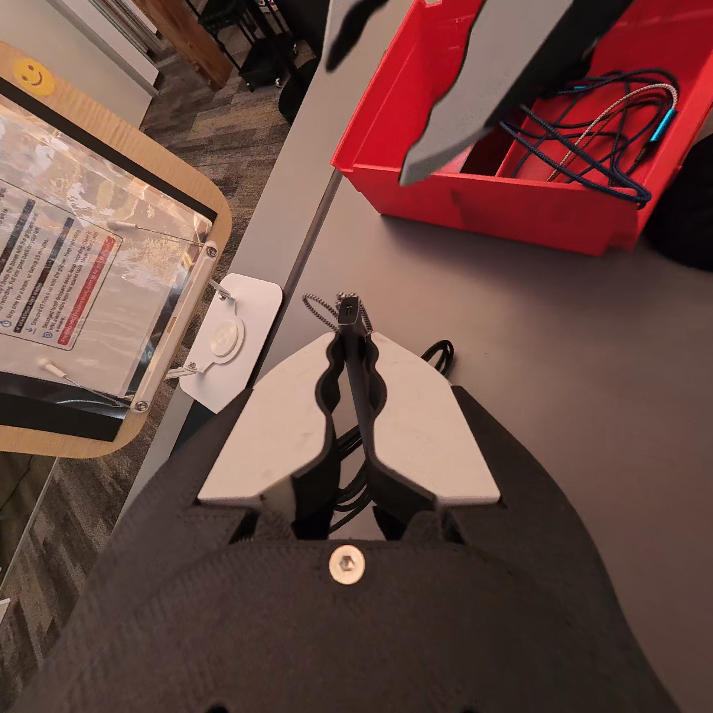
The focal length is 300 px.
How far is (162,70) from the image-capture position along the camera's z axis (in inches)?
124.09

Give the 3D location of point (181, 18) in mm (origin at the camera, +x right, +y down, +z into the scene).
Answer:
(-1188, -2302, 2035)

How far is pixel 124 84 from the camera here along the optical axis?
2.901 meters

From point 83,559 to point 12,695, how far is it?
949 mm

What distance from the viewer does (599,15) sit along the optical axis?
98 millimetres

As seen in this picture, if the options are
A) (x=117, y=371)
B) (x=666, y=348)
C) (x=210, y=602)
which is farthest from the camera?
(x=117, y=371)

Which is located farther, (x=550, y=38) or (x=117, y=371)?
(x=117, y=371)

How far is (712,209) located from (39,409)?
0.625 m

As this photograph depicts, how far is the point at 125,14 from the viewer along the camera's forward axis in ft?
10.070

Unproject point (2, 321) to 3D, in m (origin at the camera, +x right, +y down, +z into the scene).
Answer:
(-0.320, -0.032, 0.270)

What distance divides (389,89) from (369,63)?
0.783 feet

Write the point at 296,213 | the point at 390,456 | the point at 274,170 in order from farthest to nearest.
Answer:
the point at 274,170
the point at 296,213
the point at 390,456

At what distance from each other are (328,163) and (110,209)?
331mm

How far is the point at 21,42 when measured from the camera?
2.371 m

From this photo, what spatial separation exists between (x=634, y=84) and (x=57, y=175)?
1.832 ft

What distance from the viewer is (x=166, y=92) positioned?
9.686 feet

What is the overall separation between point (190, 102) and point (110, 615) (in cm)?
370.2

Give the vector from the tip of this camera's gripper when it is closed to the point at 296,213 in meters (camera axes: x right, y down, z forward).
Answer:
(-0.101, -0.232, 0.361)

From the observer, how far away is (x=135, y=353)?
0.330 m

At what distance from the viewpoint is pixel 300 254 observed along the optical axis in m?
0.477

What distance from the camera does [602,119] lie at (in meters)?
0.305

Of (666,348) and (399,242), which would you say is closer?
(666,348)

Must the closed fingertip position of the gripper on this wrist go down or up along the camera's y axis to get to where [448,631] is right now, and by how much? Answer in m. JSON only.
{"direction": "down", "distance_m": 0.049}

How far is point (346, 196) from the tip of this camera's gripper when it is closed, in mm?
394

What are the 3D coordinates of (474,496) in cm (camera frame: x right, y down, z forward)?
(2.5, 3.0, 6.4)

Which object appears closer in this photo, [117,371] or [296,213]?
[117,371]

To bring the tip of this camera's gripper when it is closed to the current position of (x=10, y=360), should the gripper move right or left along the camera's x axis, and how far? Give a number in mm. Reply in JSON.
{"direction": "left", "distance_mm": 322}
